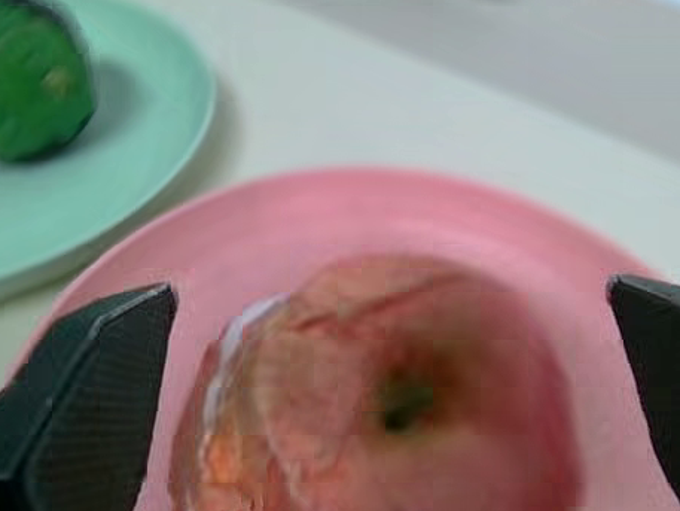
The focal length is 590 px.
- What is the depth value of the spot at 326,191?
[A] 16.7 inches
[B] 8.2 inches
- [B] 8.2 inches
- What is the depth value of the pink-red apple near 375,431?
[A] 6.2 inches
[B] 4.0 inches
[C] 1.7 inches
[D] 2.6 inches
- [B] 4.0 inches
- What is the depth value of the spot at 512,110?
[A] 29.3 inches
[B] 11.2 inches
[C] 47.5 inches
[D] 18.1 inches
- [B] 11.2 inches
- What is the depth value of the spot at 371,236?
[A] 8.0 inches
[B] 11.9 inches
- [A] 8.0 inches
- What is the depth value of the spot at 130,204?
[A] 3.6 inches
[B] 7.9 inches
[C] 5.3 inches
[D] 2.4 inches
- [B] 7.9 inches
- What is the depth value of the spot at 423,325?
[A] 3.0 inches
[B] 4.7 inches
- [B] 4.7 inches
